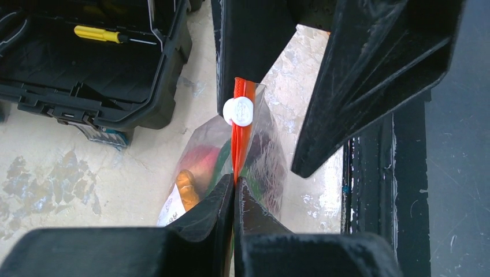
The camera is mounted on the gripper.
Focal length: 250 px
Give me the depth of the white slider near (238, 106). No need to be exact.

approximately 13 centimeters

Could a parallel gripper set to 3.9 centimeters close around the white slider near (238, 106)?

yep

